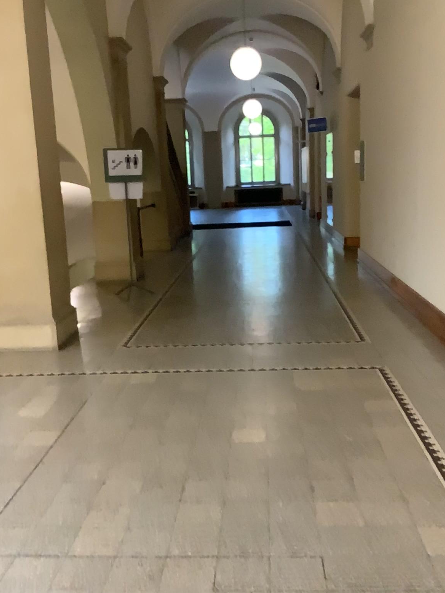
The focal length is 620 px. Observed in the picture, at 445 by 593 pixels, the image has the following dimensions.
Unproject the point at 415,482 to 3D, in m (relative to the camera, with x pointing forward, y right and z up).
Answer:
(2.92, 0.90, -0.87)

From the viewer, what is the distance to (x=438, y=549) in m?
2.42

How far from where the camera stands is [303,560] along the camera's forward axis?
237cm

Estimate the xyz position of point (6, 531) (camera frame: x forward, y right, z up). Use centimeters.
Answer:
(263, -91, -99)

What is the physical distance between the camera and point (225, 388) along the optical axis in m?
4.27

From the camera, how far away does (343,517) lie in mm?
2654

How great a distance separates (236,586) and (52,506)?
1006 millimetres

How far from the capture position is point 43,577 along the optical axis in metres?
2.33

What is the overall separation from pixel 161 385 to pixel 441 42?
345cm

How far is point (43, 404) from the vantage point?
406 cm

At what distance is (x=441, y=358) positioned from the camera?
457 cm

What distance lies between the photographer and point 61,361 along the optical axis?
5011 mm

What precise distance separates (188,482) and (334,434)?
3.05 feet

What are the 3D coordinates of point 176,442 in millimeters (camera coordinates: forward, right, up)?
(3431, -254, -804)

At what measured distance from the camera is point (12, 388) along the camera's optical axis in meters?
4.42

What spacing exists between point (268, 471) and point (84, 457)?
986mm

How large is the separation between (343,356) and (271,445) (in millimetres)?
1591
